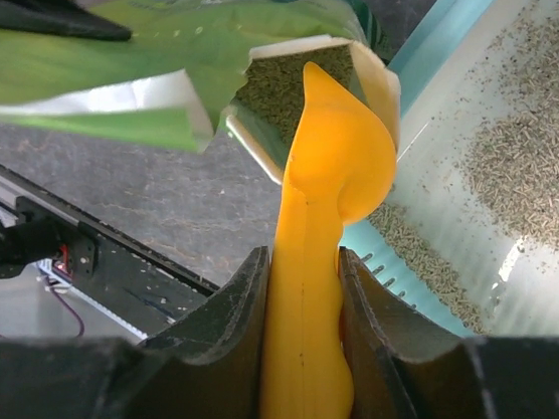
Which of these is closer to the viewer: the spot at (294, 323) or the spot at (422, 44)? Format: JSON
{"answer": "spot at (294, 323)"}
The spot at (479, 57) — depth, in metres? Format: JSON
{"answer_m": 0.353}
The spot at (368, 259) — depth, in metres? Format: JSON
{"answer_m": 0.341}
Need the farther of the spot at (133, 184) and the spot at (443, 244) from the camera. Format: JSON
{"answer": "spot at (133, 184)"}
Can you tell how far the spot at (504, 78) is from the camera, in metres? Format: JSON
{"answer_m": 0.347}
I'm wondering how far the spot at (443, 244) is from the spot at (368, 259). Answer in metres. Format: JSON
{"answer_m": 0.105}
